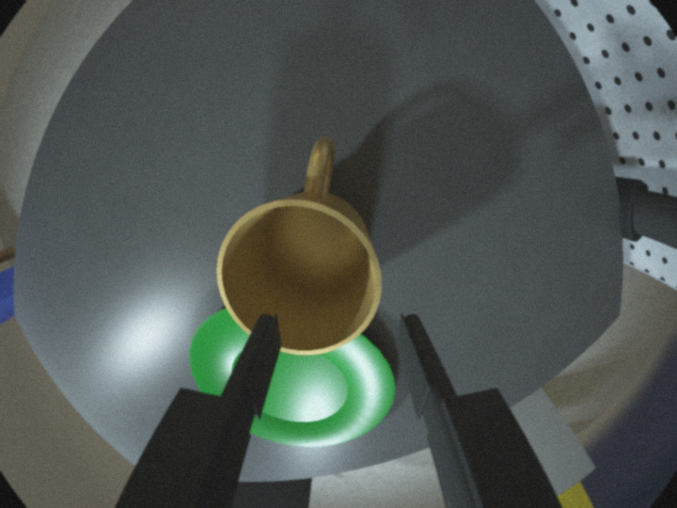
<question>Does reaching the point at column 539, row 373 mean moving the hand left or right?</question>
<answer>Right</answer>
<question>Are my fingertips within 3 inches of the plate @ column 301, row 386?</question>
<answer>Nope</answer>
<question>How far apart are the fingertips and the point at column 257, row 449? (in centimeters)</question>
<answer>Approximately 38.6 centimeters</answer>
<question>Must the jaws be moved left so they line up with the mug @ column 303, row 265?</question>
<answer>Yep</answer>
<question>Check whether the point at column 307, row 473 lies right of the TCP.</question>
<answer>Nope</answer>
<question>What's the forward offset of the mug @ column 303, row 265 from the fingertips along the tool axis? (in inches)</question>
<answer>Approximately 4.3 inches</answer>
